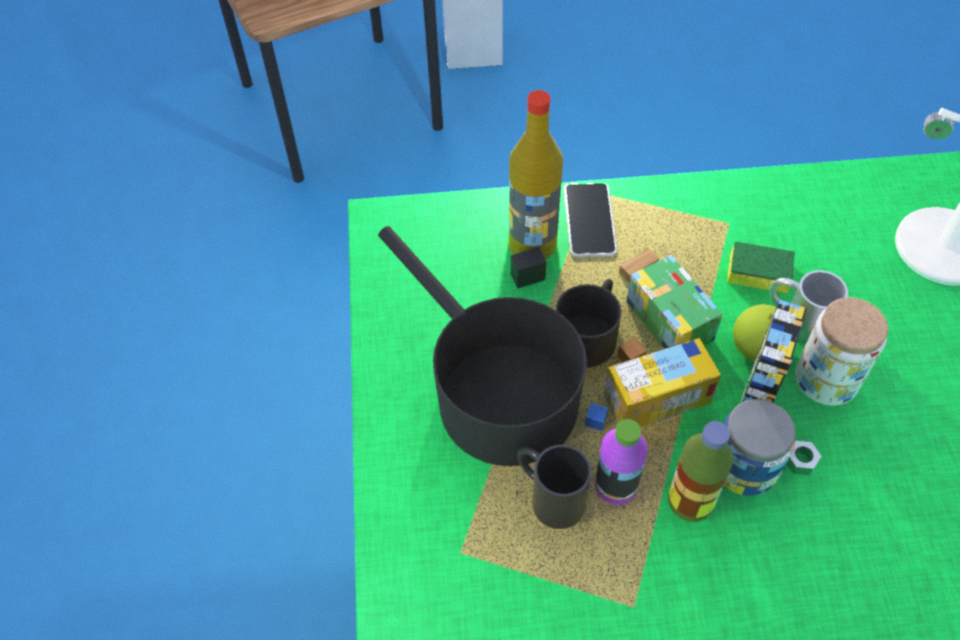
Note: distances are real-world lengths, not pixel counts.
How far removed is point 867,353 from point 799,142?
4.421 ft

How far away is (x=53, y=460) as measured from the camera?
202.0 cm

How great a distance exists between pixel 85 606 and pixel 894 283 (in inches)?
59.86

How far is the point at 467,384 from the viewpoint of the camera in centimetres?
140.0

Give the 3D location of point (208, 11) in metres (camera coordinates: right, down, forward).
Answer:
(-0.769, -0.874, 2.814)

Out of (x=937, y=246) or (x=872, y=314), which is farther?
(x=937, y=246)

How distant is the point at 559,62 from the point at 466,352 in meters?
1.47

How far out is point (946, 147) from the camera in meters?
2.47

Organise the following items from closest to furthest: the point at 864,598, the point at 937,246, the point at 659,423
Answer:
the point at 864,598
the point at 659,423
the point at 937,246

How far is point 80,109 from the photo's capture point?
2.60 meters

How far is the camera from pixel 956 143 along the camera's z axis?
247.6 cm

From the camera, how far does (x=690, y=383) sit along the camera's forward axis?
1.31 metres

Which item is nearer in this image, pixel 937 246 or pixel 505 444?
pixel 505 444

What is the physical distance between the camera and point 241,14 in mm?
2092

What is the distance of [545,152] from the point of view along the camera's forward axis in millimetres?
1354

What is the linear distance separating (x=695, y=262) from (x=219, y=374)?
43.17 inches

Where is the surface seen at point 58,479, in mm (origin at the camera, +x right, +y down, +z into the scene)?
(-847, 320, 1996)
